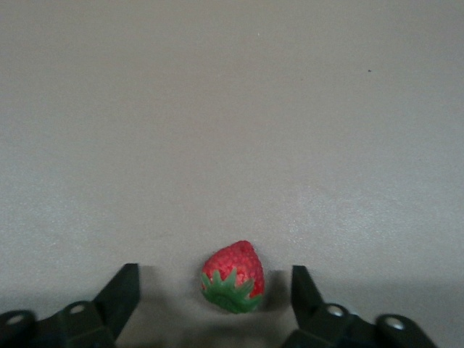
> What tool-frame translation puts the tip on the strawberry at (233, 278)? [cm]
right: 1.0 cm, up: 1.9 cm, back: 3.4 cm
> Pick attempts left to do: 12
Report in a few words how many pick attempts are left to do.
12 pick attempts left
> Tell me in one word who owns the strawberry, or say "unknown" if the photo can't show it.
Unknown
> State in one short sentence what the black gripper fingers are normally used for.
They are used for grasping and holding objects.
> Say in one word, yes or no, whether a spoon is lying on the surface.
No
